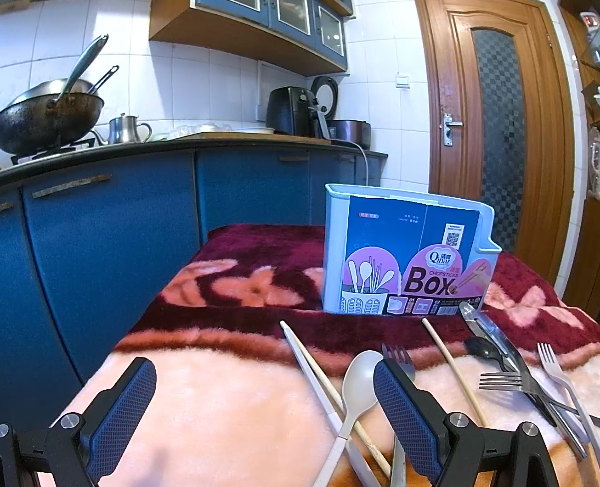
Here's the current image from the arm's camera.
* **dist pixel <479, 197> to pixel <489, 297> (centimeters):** 125
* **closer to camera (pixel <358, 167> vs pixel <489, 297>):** pixel <489, 297>
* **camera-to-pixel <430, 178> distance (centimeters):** 142
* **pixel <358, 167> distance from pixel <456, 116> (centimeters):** 65
